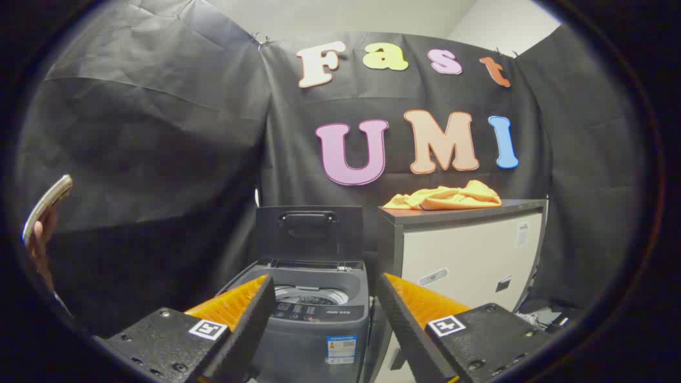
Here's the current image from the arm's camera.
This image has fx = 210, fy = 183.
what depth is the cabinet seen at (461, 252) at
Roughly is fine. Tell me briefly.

Depth: 271 mm.

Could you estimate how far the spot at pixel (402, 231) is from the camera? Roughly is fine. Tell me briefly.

Close to 271 mm.

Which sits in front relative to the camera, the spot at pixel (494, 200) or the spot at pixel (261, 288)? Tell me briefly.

The spot at pixel (261, 288), it seems.

